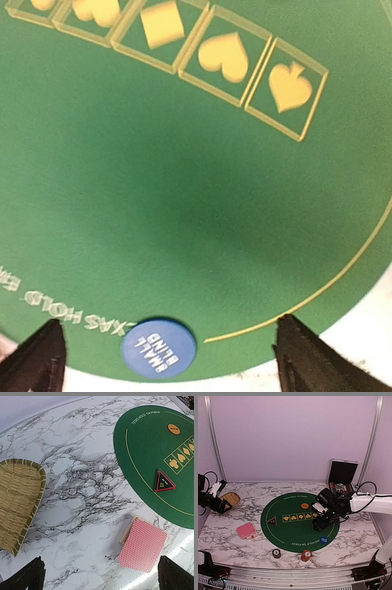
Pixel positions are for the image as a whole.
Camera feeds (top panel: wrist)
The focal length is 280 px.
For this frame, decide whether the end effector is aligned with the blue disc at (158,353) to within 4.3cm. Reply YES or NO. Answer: NO
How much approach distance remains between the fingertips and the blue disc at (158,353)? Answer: 4.2cm
